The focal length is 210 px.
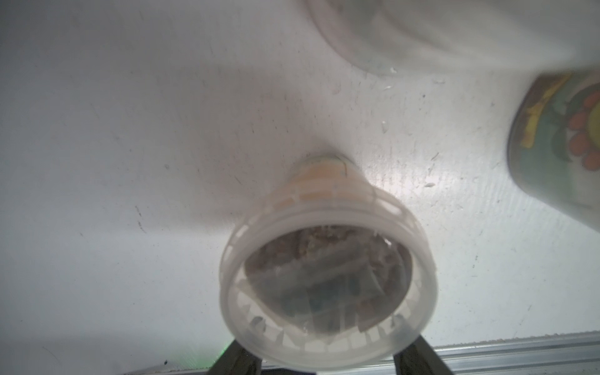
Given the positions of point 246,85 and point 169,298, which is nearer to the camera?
point 246,85

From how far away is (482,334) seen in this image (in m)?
0.188

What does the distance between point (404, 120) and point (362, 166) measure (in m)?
0.029

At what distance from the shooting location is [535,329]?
0.618 ft

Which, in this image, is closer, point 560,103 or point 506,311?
point 560,103

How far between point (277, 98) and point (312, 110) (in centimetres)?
1.7

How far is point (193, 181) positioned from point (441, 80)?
13.2cm

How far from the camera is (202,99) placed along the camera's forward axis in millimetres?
98

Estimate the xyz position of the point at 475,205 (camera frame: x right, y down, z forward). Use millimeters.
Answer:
(93, 2, 126)

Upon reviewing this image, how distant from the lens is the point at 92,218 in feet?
0.408

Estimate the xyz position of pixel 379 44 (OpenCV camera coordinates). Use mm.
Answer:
(26, -62, 88)

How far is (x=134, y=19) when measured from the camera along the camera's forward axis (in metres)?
0.084

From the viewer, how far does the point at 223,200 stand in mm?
121

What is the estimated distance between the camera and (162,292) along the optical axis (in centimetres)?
15.2

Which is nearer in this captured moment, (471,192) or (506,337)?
(471,192)

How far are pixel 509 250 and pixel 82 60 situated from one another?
253 millimetres

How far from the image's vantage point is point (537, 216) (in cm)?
13.2

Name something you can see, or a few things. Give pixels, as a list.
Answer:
- seed container [327,285]
